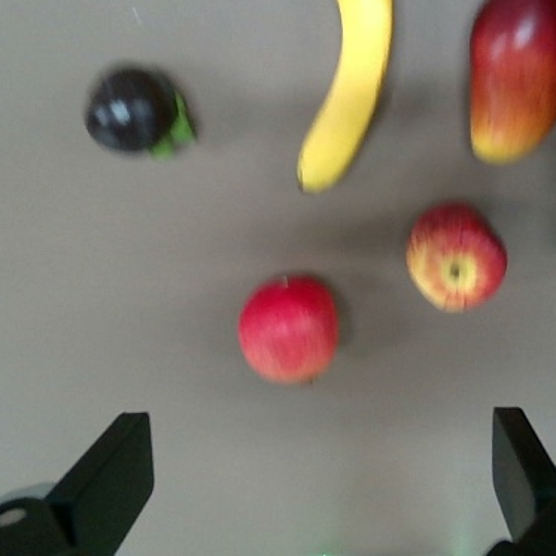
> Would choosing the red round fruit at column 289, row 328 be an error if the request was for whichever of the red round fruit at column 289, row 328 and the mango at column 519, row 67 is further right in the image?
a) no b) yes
b
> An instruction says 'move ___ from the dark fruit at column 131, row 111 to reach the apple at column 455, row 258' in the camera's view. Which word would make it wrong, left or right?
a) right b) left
b
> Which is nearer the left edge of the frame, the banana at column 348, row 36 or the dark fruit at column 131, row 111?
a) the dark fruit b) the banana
a
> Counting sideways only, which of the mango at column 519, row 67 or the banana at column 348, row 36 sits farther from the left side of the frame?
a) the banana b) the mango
b
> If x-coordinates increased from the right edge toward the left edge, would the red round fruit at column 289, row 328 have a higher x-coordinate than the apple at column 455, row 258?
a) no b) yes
b
